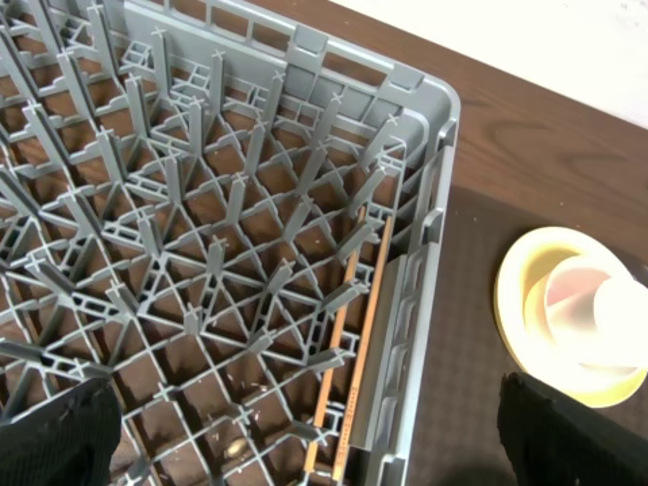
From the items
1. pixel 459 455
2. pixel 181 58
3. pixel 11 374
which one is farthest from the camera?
pixel 181 58

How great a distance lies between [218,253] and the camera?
36.8 centimetres

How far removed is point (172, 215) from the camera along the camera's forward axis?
388 millimetres

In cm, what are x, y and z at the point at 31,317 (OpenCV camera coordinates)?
(-23.1, 5.9, 33.4)

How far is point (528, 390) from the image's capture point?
3.58 inches

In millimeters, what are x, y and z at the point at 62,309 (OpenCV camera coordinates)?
(-210, 54, 341)

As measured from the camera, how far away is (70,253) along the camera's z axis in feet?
1.152

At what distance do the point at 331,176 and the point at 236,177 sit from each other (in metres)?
0.099

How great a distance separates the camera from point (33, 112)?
0.311 meters

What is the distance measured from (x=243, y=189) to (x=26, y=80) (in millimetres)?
210

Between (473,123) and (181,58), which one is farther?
(473,123)

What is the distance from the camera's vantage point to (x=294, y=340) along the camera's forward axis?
0.382 m

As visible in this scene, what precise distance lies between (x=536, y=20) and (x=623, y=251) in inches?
11.42

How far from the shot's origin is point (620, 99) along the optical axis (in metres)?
0.591

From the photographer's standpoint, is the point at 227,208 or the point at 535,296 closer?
the point at 227,208

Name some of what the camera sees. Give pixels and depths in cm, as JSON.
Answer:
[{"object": "white cup", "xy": [625, 324], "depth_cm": 38.5}]

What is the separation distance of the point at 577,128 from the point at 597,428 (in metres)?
0.613

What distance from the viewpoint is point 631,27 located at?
503 mm
